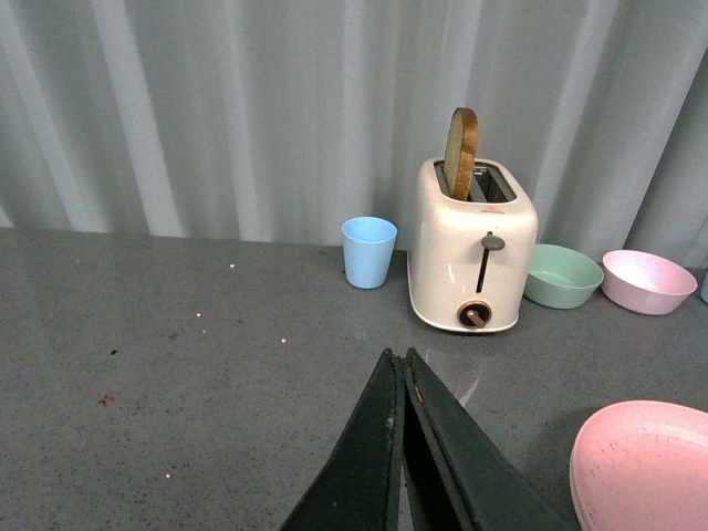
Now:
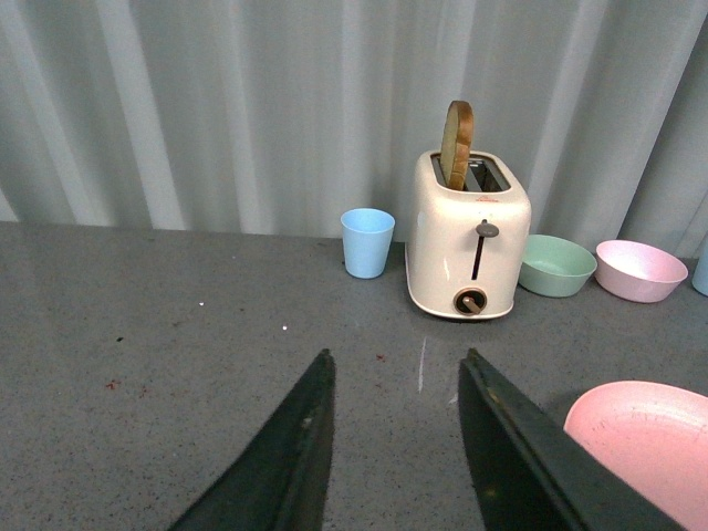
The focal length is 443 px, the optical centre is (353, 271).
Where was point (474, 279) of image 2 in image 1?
[478, 292]
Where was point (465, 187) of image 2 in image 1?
[469, 197]
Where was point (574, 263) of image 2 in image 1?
[581, 274]
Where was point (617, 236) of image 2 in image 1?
[624, 245]
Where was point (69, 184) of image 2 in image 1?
[64, 189]
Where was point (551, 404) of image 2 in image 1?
[558, 423]
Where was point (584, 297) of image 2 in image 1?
[591, 308]
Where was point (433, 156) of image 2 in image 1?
[436, 164]
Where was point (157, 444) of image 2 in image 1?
[150, 465]
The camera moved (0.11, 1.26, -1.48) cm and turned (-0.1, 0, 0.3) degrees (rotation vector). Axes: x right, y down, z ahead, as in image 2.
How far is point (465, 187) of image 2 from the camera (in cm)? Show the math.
In image 1: (469, 197)
Lens distortion: small
Without the rotation = (469, 197) rotated by (0.1, 0, -0.3) degrees = (469, 196)
Disparity in y = 196 - 187 = 9 px, too small to triangulate
Depth by eye ≈ 56.5 cm
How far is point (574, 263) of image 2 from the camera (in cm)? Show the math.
In image 1: (581, 274)
Lens distortion: small
Without the rotation = (581, 274) rotated by (0.1, 0, -0.3) degrees = (581, 272)
Disparity in y = 272 - 263 = 9 px, too small to triangulate
Depth by eye ≈ 68.4 cm
